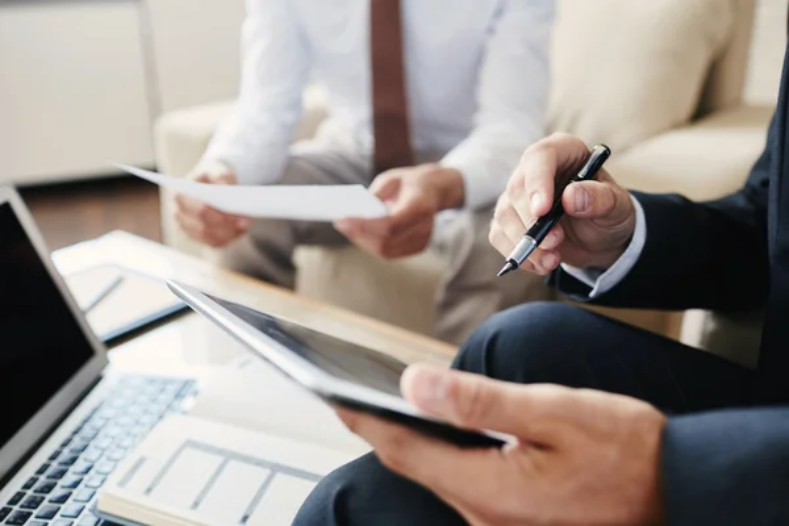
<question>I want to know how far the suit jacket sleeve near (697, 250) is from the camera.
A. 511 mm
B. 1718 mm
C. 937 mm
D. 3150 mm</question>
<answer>C</answer>
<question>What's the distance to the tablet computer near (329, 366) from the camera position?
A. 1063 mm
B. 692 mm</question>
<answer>B</answer>
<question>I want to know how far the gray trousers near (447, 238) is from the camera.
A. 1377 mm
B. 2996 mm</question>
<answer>A</answer>
